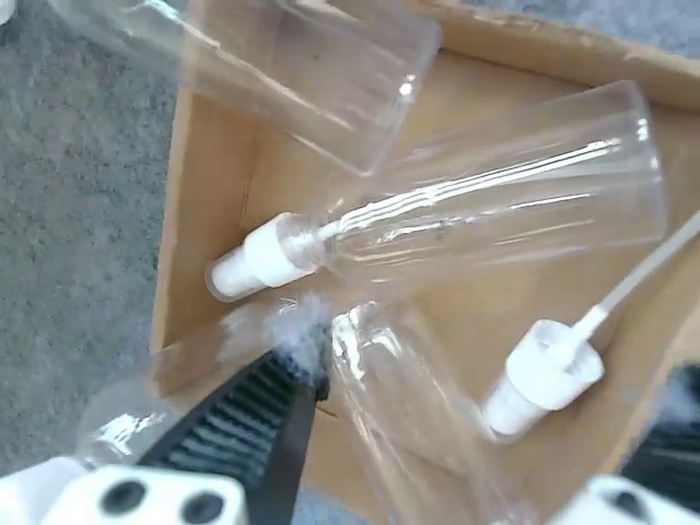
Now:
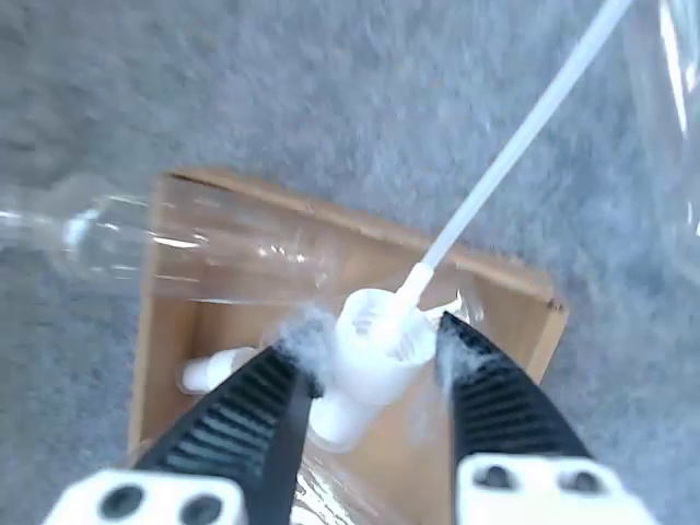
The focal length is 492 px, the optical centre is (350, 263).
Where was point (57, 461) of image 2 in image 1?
[93, 363]
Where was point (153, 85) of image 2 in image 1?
out of view
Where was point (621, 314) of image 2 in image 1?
out of view
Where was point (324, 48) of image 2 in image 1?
out of view
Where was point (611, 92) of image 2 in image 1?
out of view
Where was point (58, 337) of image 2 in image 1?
[114, 211]
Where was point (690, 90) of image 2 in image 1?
out of view
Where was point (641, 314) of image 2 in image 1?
out of view
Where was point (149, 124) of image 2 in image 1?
out of view
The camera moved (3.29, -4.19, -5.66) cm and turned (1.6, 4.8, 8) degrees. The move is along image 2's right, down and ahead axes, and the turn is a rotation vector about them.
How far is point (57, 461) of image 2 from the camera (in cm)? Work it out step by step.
Match in image 1: (93, 363)
Lens distortion: small
Corrected for the turn = (93, 363) rotated by (-1.6, -4.8, -8) degrees = (55, 422)
Disparity in y = 422 − 461 = -39 px
Pixels from centre = 422 − 263 = 159 px
Depth = (focal length × move down − pixels from centre × move ahead) / disparity = (492 × (-4.19) − 159 × (-5.66)) / (-39) = (-2061.48 − (-899.94)) / (-39) = -1161.54 / (-39) = 29.8 cm
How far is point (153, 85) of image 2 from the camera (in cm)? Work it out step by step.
Match in image 1: out of view, so can't triangulate
Depth by eye ≈ 21.0 cm
